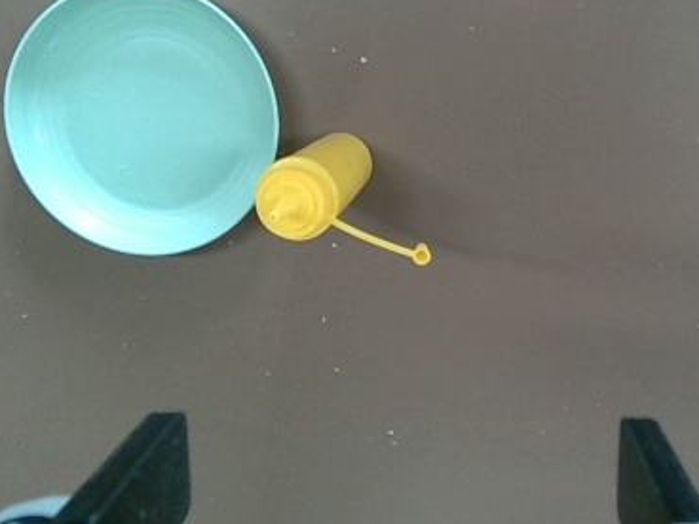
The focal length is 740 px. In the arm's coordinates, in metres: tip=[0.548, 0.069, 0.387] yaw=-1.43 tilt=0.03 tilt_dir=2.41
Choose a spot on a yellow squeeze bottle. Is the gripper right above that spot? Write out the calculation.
Yellow squeeze bottle: at (304, 192)
Where the gripper would land: (453, 175)
Gap right in the image ~ -0.077 m
Gap up in the image ~ 0.014 m, ignoring height (the point only appears below the landing spot because of the viewpoint)
Image right, in the arm's axes = (cos(yaw), sin(yaw)) = (cos(-1.43), sin(-1.43)) = (0.140, -0.990)
Image up, in the arm's axes = (-sin(yaw), cos(yaw)) = (0.990, 0.140)
Move = gap right * image right + gap up * image up = -0.077 * (0.140, -0.990) + 0.014 * (0.990, 0.140) = (0.003, 0.078) m
New position = tip + move = (0.548, 0.069) + (0.003, 0.078) = (0.551, 0.147) m
Distance to move = sqrt(0.003**2 + 0.078**2) = 0.078 m
Lined up (within 0.02 m)? 0.078 >= 0.02, so no
